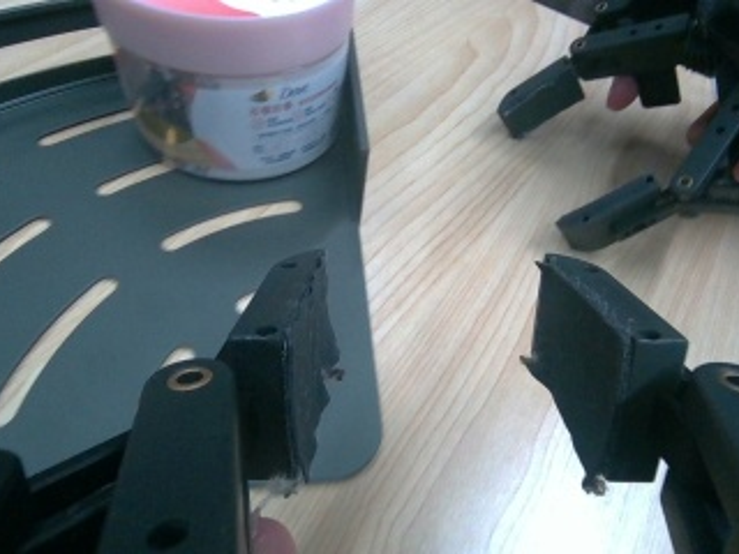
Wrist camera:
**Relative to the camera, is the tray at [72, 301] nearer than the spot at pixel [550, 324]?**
no

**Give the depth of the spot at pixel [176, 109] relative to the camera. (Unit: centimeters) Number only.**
18.7

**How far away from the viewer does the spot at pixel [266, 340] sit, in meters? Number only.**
0.074

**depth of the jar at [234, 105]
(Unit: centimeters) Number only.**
18.3

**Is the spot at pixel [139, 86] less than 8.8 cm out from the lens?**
no

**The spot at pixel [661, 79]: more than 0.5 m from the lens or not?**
no

